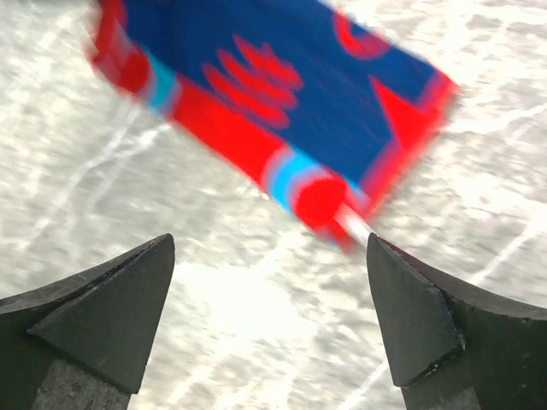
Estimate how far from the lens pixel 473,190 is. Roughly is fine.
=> 0.22 metres
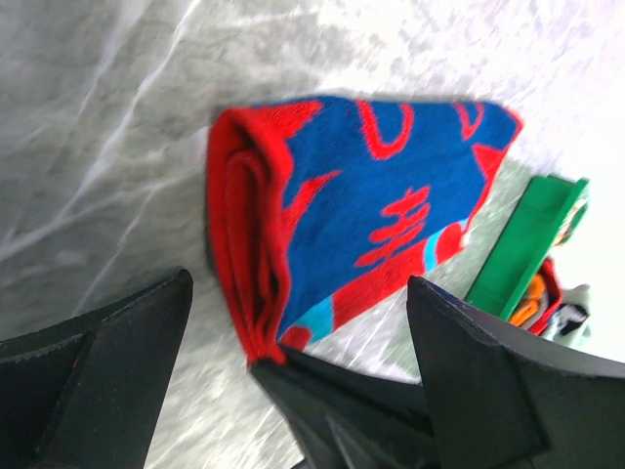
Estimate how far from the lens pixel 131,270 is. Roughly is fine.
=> 0.13 metres
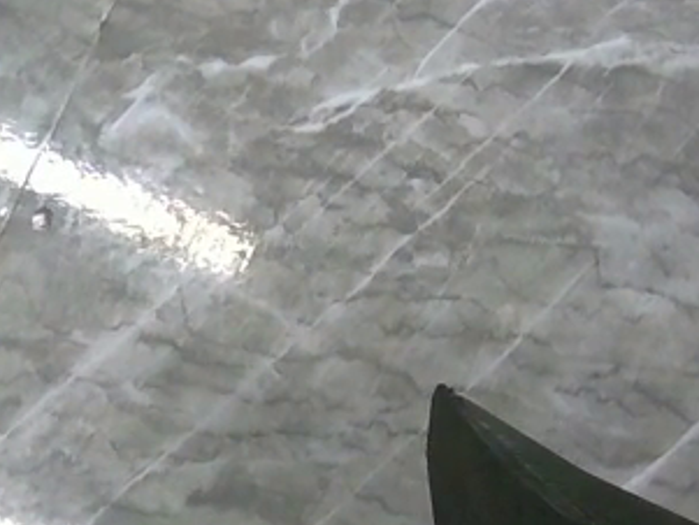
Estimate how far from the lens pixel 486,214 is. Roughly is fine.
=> 0.22 metres
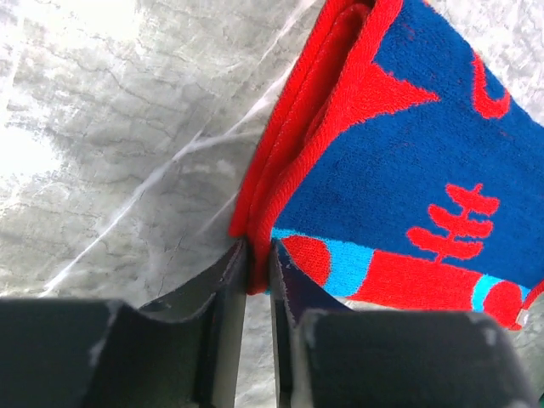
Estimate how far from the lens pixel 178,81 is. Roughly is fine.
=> 0.12 metres
